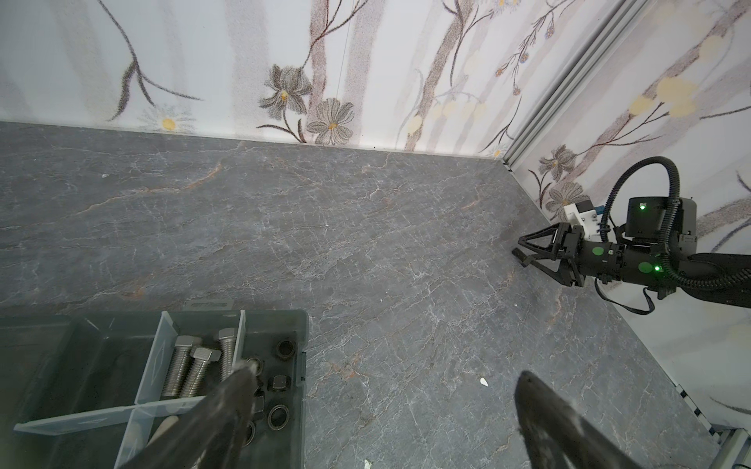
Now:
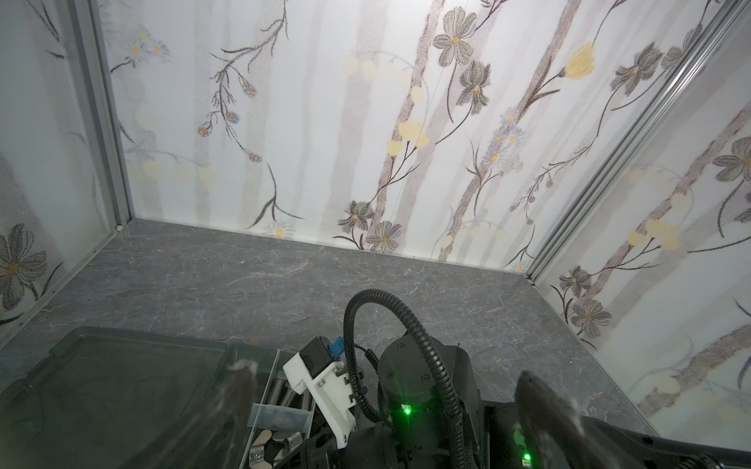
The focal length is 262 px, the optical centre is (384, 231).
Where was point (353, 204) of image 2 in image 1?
[277, 72]
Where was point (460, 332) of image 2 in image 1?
[432, 236]
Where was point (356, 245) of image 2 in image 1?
[294, 137]
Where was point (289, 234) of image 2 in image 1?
[186, 126]
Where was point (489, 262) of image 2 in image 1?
[464, 148]
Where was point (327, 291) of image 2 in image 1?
[254, 206]
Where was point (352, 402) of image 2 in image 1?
moved
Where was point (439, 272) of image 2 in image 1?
[406, 165]
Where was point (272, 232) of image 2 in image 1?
[157, 125]
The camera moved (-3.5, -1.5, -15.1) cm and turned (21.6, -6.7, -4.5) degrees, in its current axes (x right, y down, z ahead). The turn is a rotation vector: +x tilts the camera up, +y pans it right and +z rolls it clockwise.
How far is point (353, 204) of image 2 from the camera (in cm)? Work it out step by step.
Same point in image 1: (277, 72)
Lens distortion: small, but non-square pixels can throw off triangulation
Depth ≈ 69.3 cm
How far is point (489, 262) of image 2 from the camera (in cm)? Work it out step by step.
Same point in image 1: (464, 148)
Lens distortion: small
Corrected for the turn = (464, 148) rotated by (-21.6, 6.7, 4.5) degrees = (498, 256)
Shift in x = 498 − 489 = 9 px, too small to triangulate
Depth ≈ 91.9 cm
